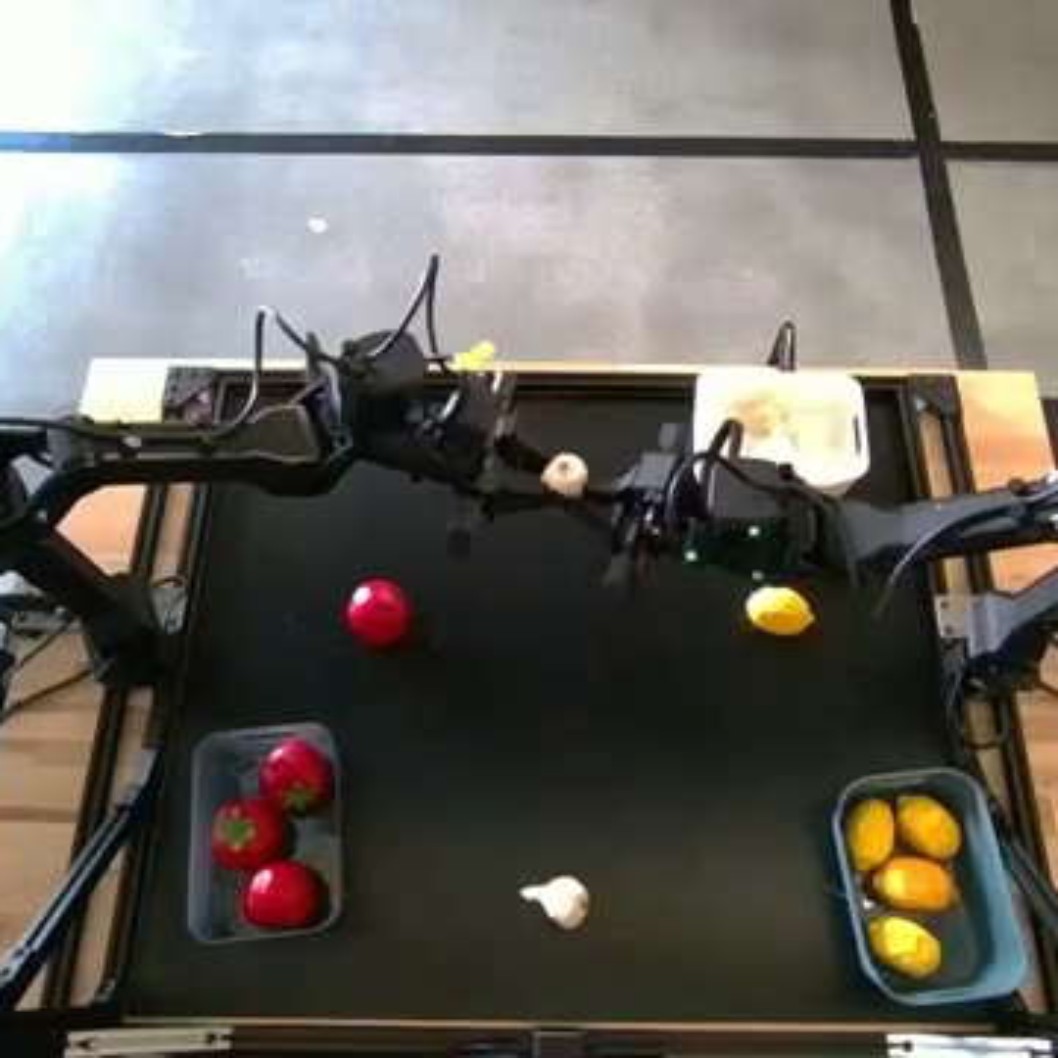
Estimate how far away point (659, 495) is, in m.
0.769
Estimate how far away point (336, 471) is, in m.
0.810
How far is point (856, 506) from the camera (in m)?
0.785
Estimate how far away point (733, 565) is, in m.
0.810
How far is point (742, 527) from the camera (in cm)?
73.7
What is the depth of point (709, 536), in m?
0.807
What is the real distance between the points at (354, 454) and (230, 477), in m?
0.103
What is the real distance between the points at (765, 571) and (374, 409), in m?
0.359
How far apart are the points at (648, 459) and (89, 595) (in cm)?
51.4
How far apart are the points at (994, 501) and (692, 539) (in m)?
0.237
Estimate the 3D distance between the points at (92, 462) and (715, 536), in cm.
49.7
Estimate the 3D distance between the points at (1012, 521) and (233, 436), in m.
0.617
